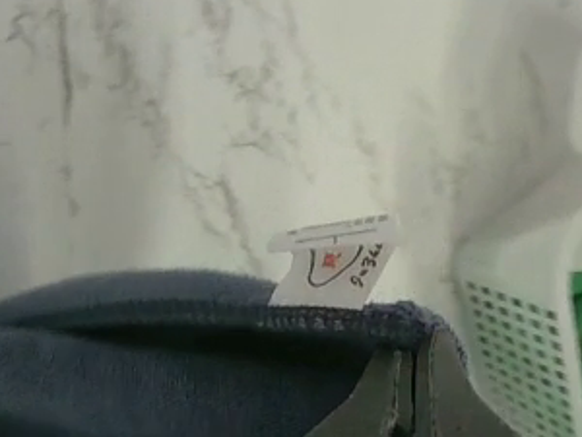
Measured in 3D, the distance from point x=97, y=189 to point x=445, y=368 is 0.237m.
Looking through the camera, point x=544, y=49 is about 0.549m away.
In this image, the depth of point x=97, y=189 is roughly 0.330m.
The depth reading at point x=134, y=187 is 0.340m.
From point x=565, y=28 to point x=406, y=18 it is 0.189m.
